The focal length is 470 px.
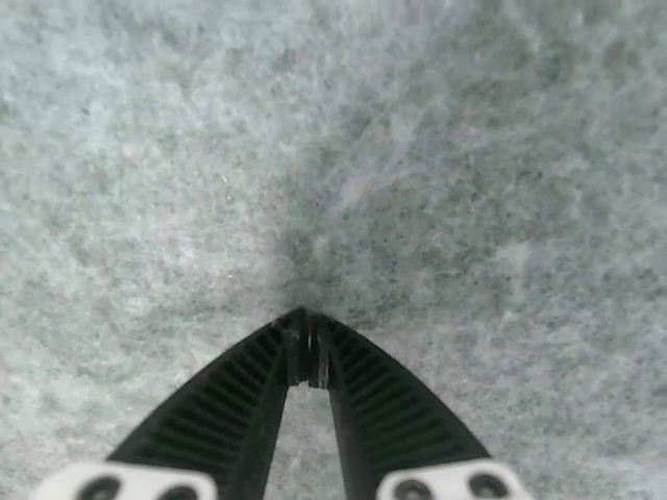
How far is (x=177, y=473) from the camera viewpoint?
0.237 ft

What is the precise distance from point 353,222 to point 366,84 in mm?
30

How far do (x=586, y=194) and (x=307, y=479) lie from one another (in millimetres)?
104

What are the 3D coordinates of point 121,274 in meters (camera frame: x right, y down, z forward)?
(-0.050, 0.007, 0.117)

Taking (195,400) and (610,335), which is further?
(610,335)

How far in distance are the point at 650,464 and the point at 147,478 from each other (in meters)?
0.132

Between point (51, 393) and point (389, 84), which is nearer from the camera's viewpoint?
point (389, 84)

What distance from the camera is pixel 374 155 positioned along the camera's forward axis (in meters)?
0.104

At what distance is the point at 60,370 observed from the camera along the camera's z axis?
126 mm

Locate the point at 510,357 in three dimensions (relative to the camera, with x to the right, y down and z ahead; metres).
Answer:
(0.046, 0.029, 0.119)

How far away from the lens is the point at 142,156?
4.21 inches

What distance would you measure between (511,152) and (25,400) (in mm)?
140

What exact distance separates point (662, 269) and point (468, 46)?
0.069m

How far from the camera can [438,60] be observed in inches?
3.80

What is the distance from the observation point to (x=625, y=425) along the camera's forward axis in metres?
0.125

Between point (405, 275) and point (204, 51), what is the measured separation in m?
0.066

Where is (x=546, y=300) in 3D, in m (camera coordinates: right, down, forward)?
(0.053, 0.013, 0.113)

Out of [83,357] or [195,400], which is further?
[83,357]

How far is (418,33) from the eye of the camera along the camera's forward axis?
0.095 meters

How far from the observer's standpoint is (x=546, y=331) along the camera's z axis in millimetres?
116

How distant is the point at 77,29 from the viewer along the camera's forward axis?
98 millimetres
